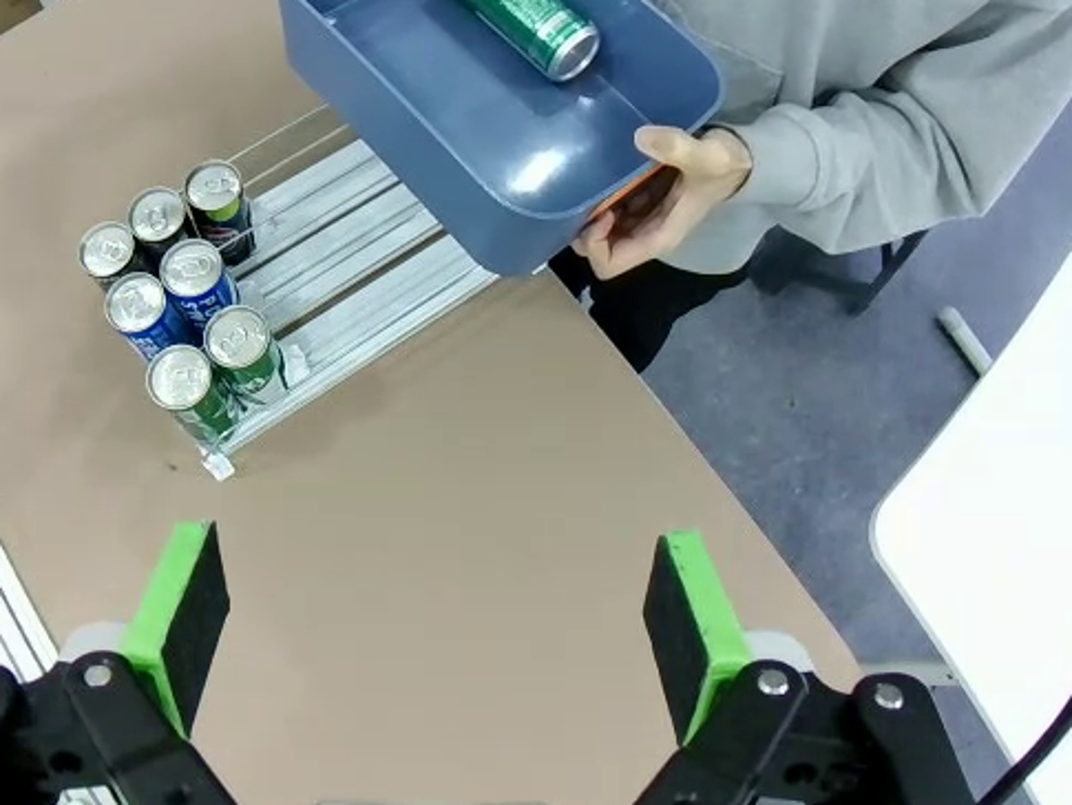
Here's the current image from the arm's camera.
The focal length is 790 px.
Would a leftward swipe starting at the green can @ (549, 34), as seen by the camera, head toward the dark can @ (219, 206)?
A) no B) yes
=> B)
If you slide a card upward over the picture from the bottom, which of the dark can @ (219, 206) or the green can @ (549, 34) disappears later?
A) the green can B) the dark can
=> A)
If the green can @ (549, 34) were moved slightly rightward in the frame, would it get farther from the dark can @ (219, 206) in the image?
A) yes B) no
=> A)
